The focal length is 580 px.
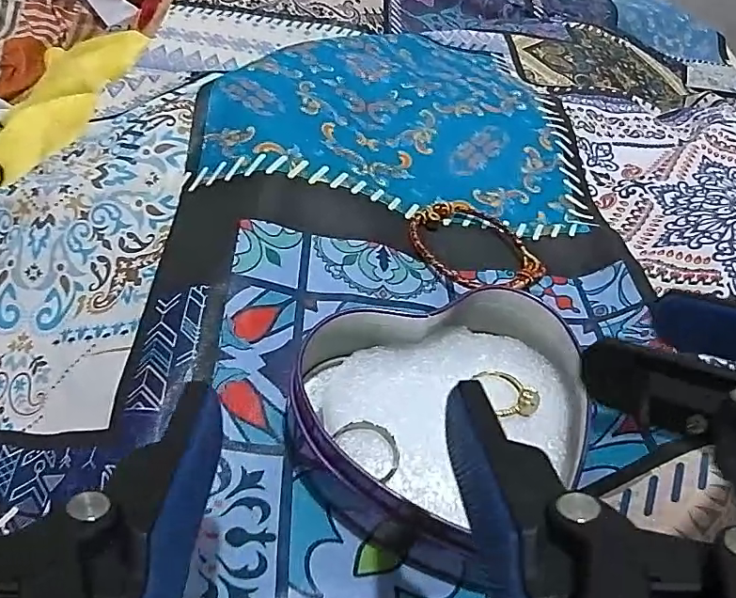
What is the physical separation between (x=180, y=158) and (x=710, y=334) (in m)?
0.244

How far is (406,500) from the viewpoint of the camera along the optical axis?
151 mm

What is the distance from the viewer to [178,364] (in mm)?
199

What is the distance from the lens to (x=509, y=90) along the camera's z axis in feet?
1.220

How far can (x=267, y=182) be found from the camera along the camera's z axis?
9.96 inches

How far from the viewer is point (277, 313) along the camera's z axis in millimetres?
223

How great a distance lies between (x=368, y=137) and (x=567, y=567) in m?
0.268

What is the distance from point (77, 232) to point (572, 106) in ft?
1.039

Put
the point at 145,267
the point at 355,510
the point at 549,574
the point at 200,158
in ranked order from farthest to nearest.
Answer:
the point at 200,158 > the point at 145,267 > the point at 355,510 > the point at 549,574

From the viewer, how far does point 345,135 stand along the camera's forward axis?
0.974 feet

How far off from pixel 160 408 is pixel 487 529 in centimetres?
13.4

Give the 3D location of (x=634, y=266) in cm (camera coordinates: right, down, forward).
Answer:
(13.2, -1.4, 26.4)

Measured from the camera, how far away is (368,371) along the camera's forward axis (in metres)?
0.195

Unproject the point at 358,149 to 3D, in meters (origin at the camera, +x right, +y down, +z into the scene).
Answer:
(-0.005, -0.078, 0.295)

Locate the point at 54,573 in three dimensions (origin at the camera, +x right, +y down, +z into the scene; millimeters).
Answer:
(-41, 37, 62)

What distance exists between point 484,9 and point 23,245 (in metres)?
0.615

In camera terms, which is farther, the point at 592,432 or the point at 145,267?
the point at 145,267

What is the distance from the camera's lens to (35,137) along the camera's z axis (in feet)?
1.118

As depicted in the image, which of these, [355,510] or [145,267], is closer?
[355,510]

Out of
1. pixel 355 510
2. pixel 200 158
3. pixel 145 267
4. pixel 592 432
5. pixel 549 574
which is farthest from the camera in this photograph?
pixel 200 158

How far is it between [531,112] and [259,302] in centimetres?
23.6

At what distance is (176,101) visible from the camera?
284 millimetres

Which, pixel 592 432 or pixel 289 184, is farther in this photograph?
pixel 289 184
